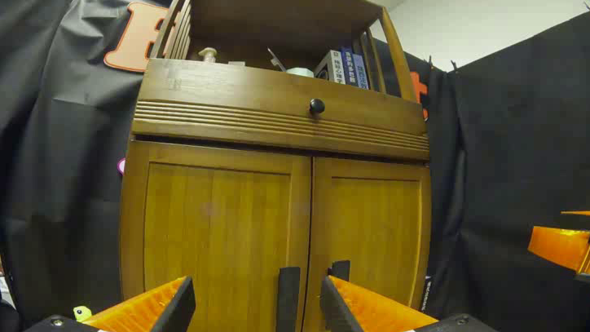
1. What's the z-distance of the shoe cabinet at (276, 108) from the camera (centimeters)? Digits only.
38.0
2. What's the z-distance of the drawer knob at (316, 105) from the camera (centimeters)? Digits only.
39.2
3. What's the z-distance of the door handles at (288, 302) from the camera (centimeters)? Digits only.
34.4
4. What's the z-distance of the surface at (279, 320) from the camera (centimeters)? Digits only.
33.7
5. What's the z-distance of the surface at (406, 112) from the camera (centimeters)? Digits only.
46.6
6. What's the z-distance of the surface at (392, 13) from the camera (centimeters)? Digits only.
177.5
